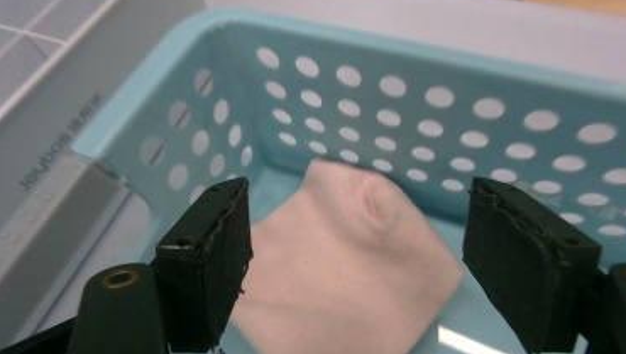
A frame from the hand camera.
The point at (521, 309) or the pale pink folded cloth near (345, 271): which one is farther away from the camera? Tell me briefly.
The pale pink folded cloth near (345, 271), I'd say.
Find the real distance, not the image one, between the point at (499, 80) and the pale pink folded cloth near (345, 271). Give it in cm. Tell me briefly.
Best guess: 8.5 centimeters.
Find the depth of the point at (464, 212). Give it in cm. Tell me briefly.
Around 15.8 centimeters.
